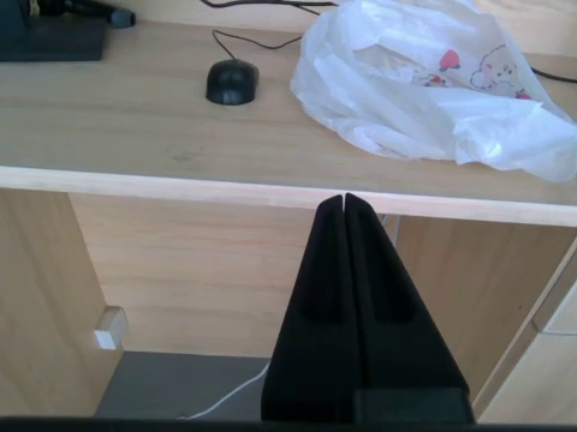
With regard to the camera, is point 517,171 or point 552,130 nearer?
point 552,130

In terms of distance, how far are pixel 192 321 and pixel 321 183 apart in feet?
3.104

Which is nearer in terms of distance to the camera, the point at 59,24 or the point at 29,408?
the point at 59,24

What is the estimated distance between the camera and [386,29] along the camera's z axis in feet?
1.691

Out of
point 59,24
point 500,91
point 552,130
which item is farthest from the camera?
point 59,24

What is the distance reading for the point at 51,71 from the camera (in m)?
0.468

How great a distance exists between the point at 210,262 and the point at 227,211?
163 mm

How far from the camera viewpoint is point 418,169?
0.303 metres

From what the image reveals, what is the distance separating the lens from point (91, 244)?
0.978 metres

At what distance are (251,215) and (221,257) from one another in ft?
0.501

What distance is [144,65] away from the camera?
0.502 meters

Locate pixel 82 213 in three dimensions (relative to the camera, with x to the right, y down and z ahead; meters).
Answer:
(-0.465, -0.006, 0.922)

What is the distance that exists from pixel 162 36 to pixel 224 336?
0.827 metres

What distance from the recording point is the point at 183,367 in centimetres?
117.1

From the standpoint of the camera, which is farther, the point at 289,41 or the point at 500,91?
the point at 289,41

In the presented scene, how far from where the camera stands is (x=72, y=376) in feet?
3.183

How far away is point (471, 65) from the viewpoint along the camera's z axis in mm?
470

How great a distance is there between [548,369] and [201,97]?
1.510 feet

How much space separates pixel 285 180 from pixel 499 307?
30.2cm

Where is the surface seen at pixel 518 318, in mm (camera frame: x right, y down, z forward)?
(235, 105, 381)

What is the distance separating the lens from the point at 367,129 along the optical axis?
0.314 m

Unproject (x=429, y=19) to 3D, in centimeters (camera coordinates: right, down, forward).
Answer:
(18.0, -24.9, 48.7)

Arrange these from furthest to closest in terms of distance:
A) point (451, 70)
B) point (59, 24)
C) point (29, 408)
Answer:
1. point (29, 408)
2. point (59, 24)
3. point (451, 70)
